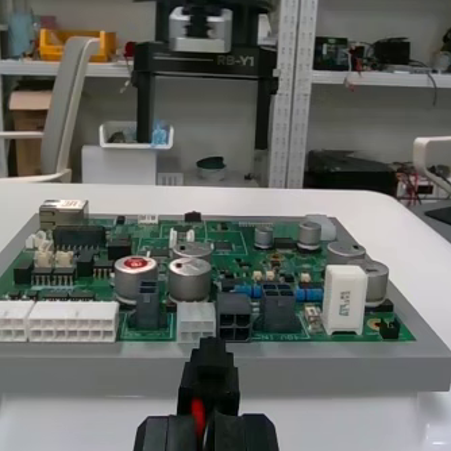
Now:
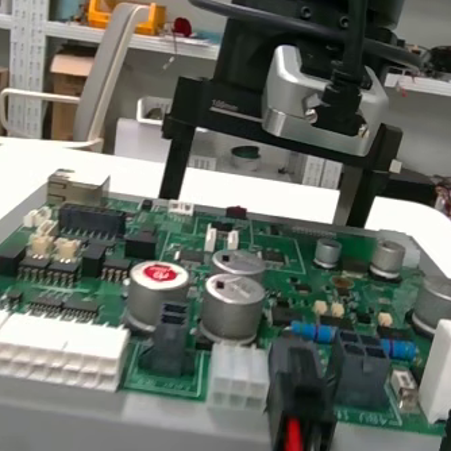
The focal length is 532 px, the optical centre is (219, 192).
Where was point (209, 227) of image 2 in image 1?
[172, 230]
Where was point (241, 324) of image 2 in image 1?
[196, 289]
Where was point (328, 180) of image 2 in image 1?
[293, 179]
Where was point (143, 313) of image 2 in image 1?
[127, 292]
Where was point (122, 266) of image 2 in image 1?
[107, 265]
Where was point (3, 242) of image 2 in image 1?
[14, 260]
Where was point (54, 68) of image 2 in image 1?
[12, 105]
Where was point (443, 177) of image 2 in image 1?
[401, 163]
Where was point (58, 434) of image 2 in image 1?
[80, 372]
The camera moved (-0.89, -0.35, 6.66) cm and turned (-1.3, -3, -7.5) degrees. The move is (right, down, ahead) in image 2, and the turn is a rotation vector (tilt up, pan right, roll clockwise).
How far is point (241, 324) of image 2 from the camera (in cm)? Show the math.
Match in image 1: (196, 289)
Lens distortion: small
Without the rotation = (196, 289) rotated by (1.3, 3, 7.5) degrees = (212, 274)
Disparity in y = 274 - 324 = -50 px
Pixels from centre = 274 - 192 = 82 px
Depth = (focal length * move down - pixels from centre * move ahead) / disparity = (532 * (-0.35) - 82 * 6.66) / (-50) = (-186.2 - 546.12) / (-50) = -732.32 / (-50) = 14.6 cm
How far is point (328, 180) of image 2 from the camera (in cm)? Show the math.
Match in image 1: (293, 179)
Lens distortion: small
Without the rotation = (293, 179) rotated by (1.3, 3, 7.5) degrees = (323, 178)
Disparity in x = 323 - 328 = -5 px, too small to triangulate
Estimated depth: about 274.8 cm
